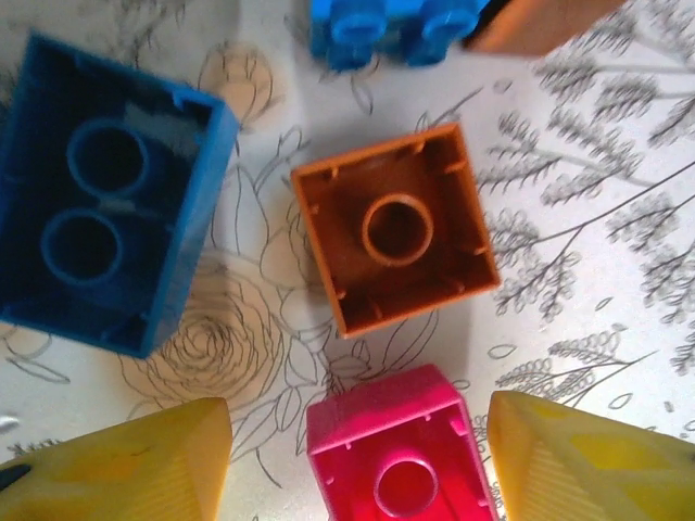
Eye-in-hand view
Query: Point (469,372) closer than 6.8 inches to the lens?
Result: yes
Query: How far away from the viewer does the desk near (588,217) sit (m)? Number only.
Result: 0.104
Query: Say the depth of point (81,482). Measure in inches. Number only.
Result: 2.4
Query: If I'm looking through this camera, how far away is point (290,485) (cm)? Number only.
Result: 10.3
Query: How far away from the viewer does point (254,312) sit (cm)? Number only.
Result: 9.8
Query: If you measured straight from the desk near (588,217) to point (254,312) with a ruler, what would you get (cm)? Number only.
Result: 8.4
